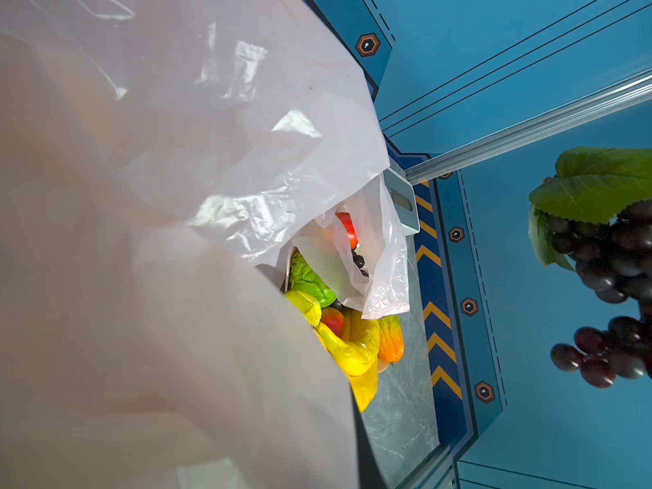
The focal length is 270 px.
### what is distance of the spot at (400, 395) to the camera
Approximately 560 millimeters.

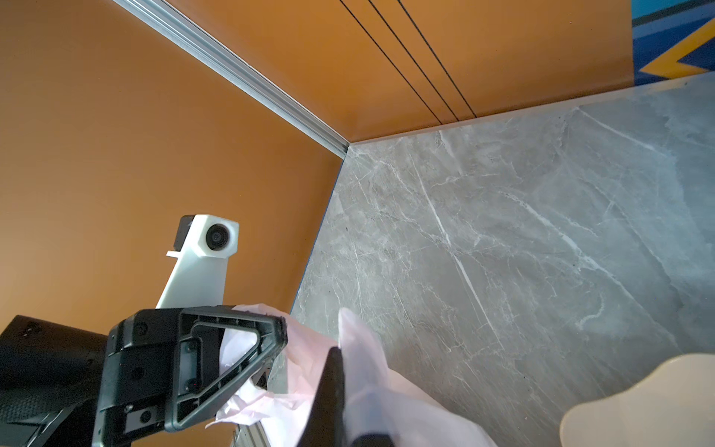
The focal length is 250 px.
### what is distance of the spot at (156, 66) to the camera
Approximately 519 millimeters.

